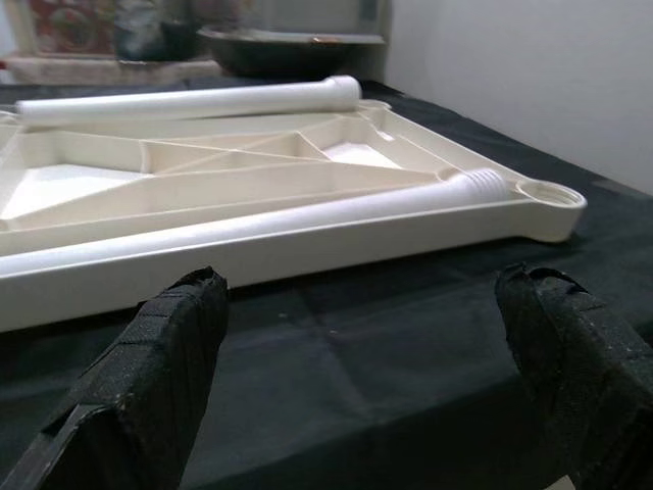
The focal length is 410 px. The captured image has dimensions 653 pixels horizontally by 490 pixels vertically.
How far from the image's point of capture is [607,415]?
6.5cm

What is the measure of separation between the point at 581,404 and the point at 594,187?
0.50 metres

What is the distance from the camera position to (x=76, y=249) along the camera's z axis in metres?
0.21

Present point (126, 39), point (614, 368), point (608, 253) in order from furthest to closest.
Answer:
1. point (126, 39)
2. point (608, 253)
3. point (614, 368)

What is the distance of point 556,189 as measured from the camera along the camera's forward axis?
0.35 metres

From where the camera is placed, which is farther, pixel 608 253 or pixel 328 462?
pixel 608 253

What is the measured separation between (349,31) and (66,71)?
0.68m

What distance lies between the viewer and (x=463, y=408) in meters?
0.20

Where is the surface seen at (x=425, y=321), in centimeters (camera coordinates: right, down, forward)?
(6.0, 5.0, 25.0)

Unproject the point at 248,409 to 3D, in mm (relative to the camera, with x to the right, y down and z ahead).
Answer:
(-38, 80, 192)

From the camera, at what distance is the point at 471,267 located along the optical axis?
11.75 inches

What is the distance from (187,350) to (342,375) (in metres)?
0.15

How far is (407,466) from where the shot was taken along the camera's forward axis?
193 millimetres

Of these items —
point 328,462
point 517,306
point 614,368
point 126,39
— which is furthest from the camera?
point 126,39

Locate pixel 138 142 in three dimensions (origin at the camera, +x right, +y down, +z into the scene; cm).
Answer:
(-18.7, -9.5, 40.0)

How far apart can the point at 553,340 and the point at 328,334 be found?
16.7 centimetres

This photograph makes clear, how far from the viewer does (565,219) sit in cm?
32.0

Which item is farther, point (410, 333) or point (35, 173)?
point (35, 173)

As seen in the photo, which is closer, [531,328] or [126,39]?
[531,328]

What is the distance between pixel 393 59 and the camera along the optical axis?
912mm

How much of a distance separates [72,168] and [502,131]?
2.050 feet

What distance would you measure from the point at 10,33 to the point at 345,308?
116.5 centimetres

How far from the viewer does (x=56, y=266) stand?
0.636 feet
